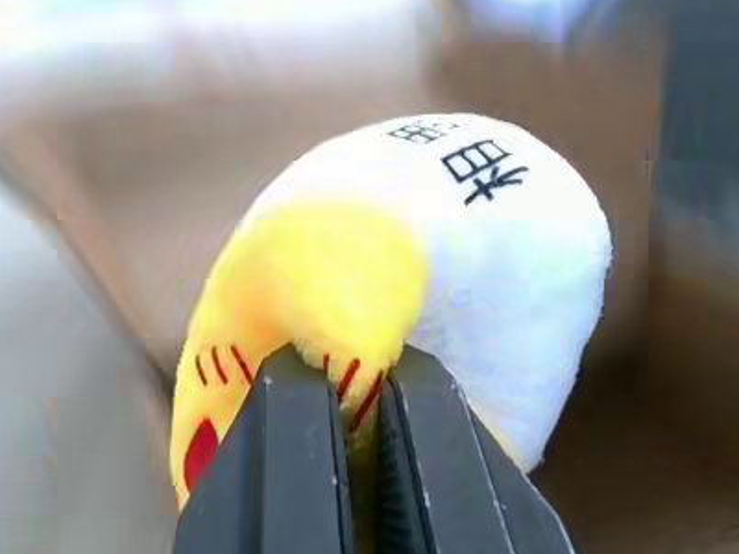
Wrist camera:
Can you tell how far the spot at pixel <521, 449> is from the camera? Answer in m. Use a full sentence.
Relative to the camera, the spot at pixel <521, 449> sits at a depth of 0.114 meters.
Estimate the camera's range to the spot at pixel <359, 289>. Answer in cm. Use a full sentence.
The spot at pixel <359, 289> lies at roughly 8.2 centimeters from the camera.
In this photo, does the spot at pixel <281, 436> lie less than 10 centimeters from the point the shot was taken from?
yes
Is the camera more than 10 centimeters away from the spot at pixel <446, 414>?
no
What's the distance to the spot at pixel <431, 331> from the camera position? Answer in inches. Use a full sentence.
Measured from the camera, the spot at pixel <431, 331> is 3.9 inches away.
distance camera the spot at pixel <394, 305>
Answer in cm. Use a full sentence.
In camera coordinates, the spot at pixel <394, 305> has a depth of 8.4 centimeters.
